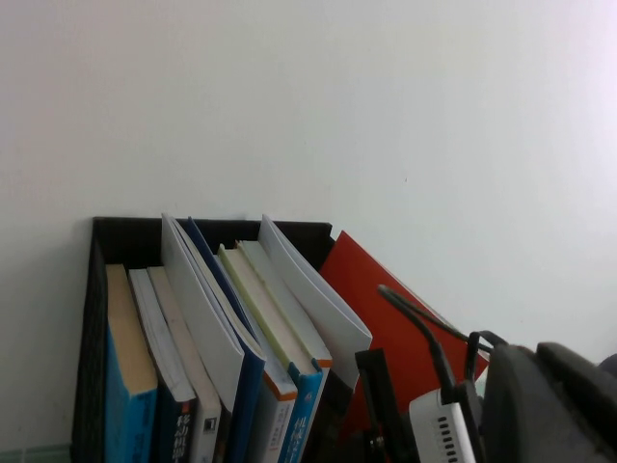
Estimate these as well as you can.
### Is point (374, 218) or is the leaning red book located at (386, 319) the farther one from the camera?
Point (374, 218).

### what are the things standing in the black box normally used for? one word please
reading

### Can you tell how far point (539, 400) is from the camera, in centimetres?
Roughly 9.0 cm.

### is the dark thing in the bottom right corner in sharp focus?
no, it looks blurry compared with the rest of the scene.

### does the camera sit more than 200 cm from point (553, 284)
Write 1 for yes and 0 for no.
0

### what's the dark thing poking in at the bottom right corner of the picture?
part of the gripper

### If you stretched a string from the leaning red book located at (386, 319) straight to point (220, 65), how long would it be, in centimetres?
Roughly 26.0 cm.

